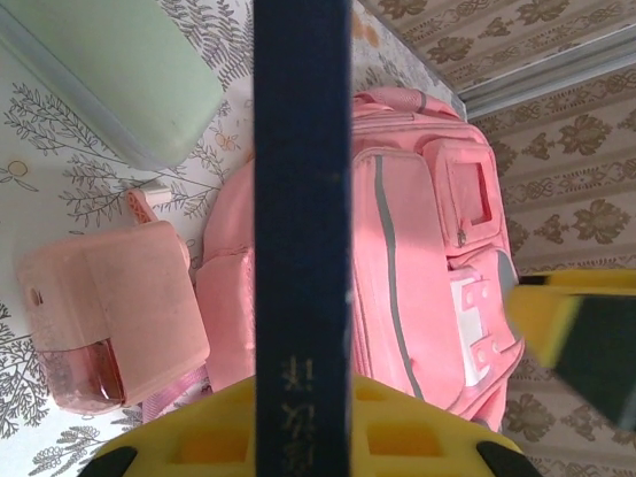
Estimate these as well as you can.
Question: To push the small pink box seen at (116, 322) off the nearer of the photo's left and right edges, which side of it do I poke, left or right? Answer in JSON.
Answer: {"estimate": "right"}

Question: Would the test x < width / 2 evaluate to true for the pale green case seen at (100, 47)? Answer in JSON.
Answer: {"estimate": "yes"}

